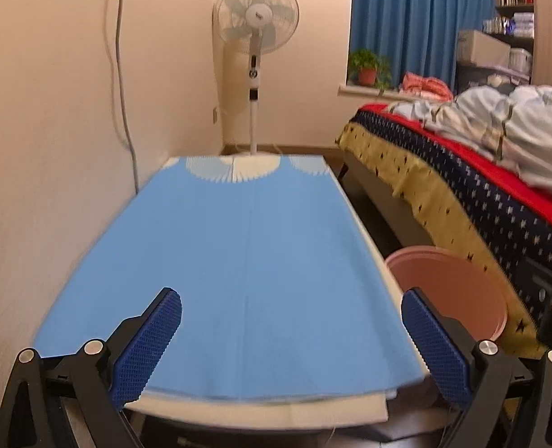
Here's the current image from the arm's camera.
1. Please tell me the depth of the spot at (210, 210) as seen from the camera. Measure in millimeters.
About 537 millimeters
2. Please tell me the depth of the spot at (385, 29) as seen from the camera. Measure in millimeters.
About 1844 millimeters
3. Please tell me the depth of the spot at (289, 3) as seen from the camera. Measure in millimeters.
About 1071 millimeters
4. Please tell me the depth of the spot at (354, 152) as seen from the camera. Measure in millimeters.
About 1225 millimeters
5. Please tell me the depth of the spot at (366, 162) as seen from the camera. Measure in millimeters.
About 1067 millimeters
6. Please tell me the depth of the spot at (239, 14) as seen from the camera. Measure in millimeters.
About 1068 millimeters
